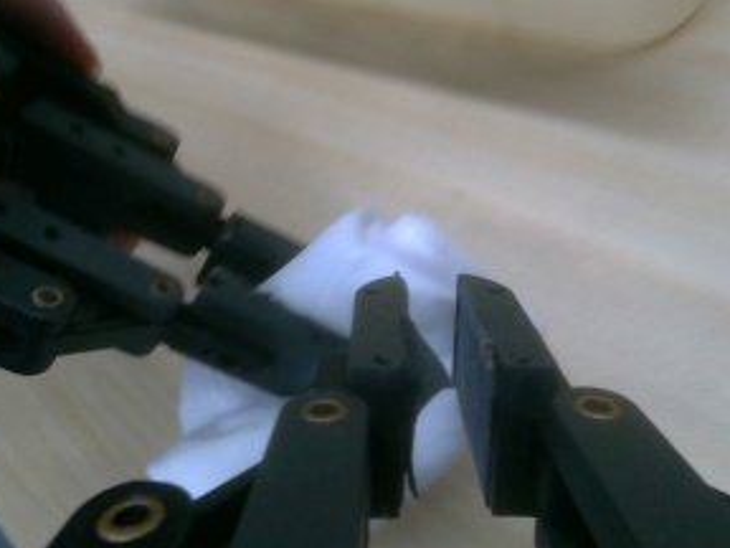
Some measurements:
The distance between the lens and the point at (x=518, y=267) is 161 mm.
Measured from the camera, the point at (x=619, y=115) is 163 mm away.
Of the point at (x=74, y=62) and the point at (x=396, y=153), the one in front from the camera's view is the point at (x=74, y=62).
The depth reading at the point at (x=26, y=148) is 129 mm.
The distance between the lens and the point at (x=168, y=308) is 118 mm.
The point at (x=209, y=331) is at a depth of 109 mm.
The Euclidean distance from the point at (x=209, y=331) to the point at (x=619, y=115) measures 134 mm.
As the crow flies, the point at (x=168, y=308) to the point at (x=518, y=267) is 97 mm.
